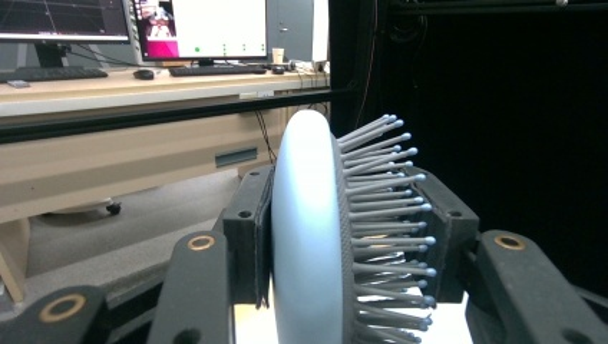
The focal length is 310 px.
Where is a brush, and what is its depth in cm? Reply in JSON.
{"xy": [349, 281], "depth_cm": 7.3}
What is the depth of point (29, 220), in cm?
159.2
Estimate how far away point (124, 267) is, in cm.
130.8
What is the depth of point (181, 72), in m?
1.334
